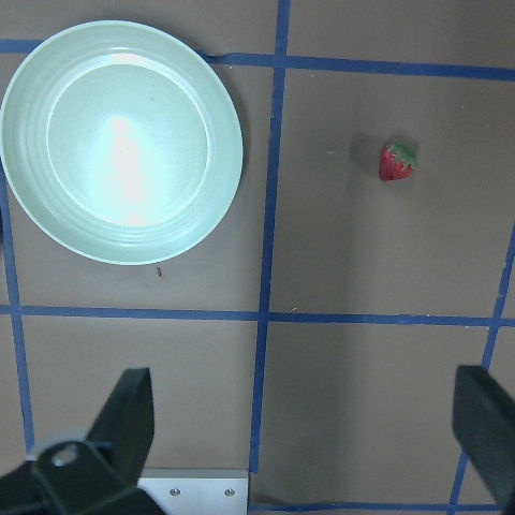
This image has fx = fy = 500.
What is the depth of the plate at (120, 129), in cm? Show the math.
True size ≈ 19.5 cm
Opposite edges: (31, 53), (210, 232)
Size in pixels = √((210 - 31)² + (232 - 53)²) = 253 px
Depth = focal length × true size / size in pixels = 500 × 19.5 / 253 = 38.5 cm
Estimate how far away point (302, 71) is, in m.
0.420
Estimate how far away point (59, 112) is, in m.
0.413
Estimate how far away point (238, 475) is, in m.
0.551
